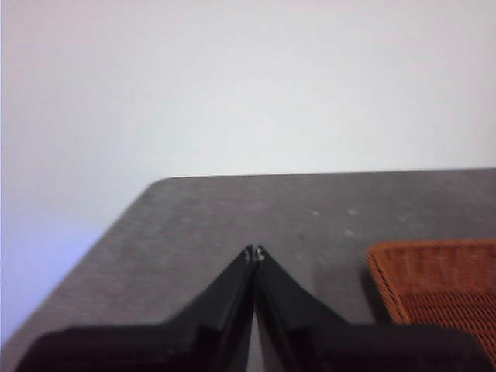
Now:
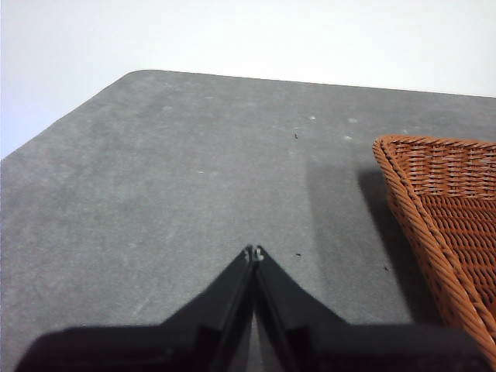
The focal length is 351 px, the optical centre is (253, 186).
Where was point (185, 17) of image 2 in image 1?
[196, 133]
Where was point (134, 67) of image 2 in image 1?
[154, 177]
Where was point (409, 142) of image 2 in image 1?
[399, 249]
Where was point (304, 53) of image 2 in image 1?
[303, 150]
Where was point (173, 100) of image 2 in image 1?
[191, 209]
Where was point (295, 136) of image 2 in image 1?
[301, 237]
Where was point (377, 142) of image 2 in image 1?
[370, 254]
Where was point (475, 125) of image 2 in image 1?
[468, 205]
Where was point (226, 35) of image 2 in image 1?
[233, 143]
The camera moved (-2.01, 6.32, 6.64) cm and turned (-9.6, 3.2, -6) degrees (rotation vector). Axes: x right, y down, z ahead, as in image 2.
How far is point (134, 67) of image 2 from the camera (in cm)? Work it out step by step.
Same point in image 1: (154, 177)
Lens distortion: small
Corrected for the turn = (154, 177) rotated by (9.6, -3.2, 6) degrees = (135, 105)
Shift in y = 105 − 67 = 38 px
Pixels from centre = 105 − 186 = -81 px
Depth = (focal length × move down − pixels from centre × move ahead) / shift = (351 × 6.32 − (-81) × 6.64) / 38 = (2218.32 − (-537.84)) / 38 = 2756.16 / 38 = 72.5 cm
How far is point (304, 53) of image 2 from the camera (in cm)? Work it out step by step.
Same point in image 1: (303, 150)
Lens distortion: small
Corrected for the turn = (303, 150) rotated by (9.6, -3.2, 6) degrees = (291, 94)
Shift in y = 94 − 53 = 41 px
Pixels from centre = 94 − 186 = -92 px
Depth = (focal length × move down − pixels from centre × move ahead) / shift = (351 × 6.32 − (-92) × 6.64) / 41 = (2218.32 − (-610.88)) / 41 = 2829.2 / 41 = 69.0 cm
